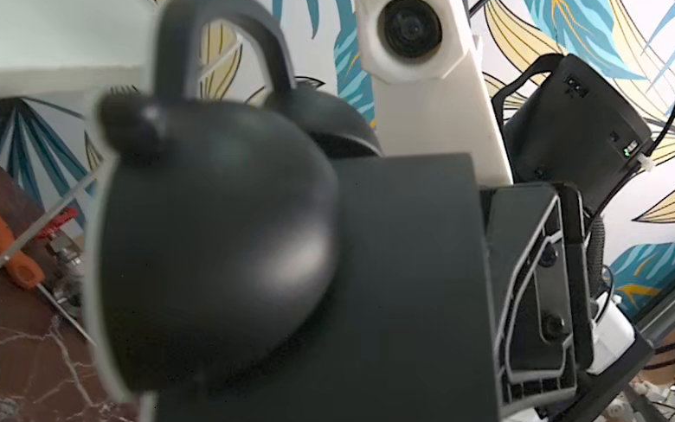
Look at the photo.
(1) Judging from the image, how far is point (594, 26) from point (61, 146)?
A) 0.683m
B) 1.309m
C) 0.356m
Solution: A)
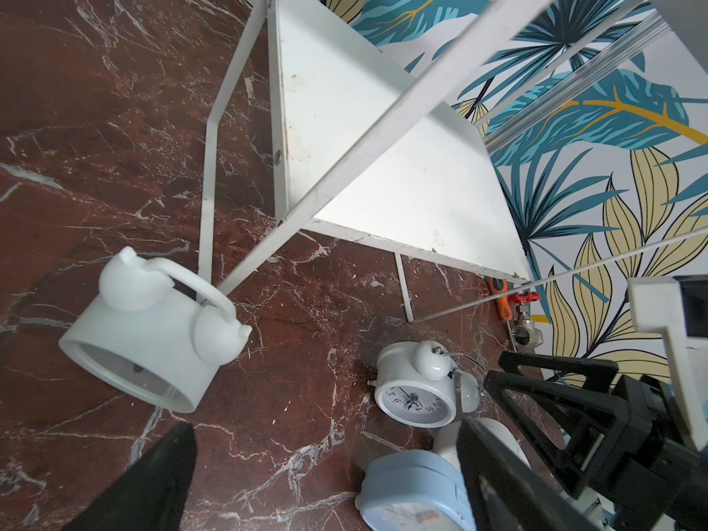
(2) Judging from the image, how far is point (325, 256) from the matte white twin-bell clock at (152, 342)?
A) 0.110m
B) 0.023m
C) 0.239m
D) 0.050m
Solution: C)
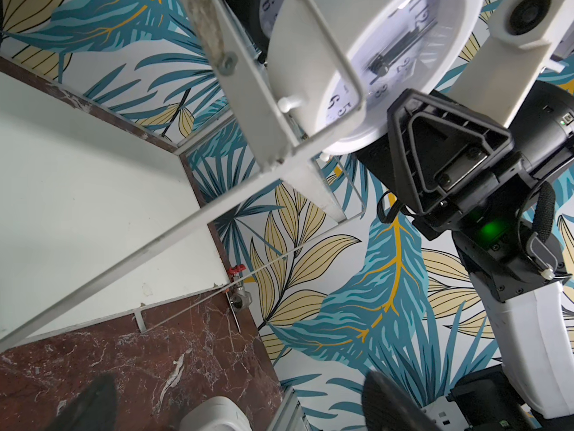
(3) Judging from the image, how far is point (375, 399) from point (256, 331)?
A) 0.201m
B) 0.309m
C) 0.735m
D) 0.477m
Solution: C)
